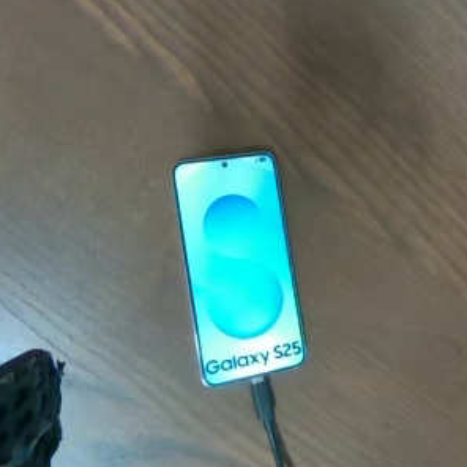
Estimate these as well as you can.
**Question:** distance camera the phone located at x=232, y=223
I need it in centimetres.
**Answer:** Around 34 centimetres

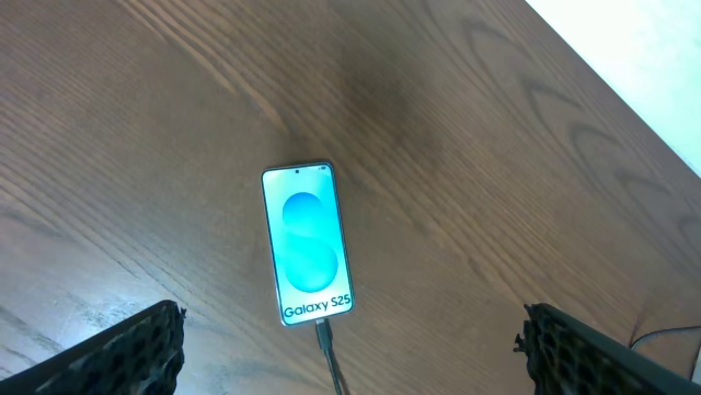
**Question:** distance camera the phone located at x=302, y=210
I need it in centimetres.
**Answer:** Around 34 centimetres

